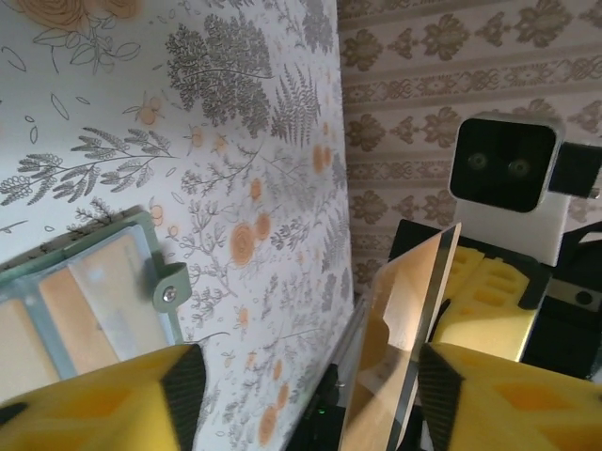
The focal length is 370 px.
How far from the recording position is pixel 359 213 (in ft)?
2.34

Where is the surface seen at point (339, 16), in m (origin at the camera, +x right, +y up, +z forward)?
(0.061, 0.367, 0.635)

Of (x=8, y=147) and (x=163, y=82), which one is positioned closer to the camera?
(x=8, y=147)

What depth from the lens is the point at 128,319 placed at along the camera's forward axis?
0.665 feet

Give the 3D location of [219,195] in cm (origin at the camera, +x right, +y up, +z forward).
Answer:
(-6.9, 2.4, 29.7)

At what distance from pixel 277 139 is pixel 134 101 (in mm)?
192

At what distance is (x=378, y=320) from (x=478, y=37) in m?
0.62

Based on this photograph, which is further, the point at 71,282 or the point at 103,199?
the point at 103,199

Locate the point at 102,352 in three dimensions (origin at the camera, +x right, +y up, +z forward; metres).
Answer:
(-0.104, -0.066, 0.188)

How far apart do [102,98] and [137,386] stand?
17.9 cm

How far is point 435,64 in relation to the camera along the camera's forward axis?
0.60m

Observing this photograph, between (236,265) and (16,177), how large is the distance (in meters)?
0.19

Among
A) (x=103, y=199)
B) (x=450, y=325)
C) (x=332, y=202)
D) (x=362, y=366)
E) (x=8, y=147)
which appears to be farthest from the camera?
(x=332, y=202)

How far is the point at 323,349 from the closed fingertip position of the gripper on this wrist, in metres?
0.48

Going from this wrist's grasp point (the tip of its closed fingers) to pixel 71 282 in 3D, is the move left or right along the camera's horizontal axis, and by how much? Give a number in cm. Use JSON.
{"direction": "left", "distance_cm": 11.2}

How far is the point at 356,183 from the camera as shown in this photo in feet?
2.30

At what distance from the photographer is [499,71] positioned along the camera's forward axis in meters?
0.56

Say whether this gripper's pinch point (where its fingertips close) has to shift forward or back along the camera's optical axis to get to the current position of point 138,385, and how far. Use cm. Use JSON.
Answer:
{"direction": "back", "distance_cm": 2.4}

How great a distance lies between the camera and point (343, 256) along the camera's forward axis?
63.0cm

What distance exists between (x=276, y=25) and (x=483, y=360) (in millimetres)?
392

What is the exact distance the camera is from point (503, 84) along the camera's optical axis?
0.57 m

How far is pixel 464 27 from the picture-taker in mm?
568

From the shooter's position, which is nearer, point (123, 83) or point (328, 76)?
point (123, 83)

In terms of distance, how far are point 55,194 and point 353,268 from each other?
24.53 inches

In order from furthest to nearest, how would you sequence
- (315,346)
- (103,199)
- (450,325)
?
(315,346), (103,199), (450,325)

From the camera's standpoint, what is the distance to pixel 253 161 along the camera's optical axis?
13.60 inches

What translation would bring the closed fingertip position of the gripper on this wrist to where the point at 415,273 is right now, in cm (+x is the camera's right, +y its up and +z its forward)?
(2.7, 2.2, 0.2)
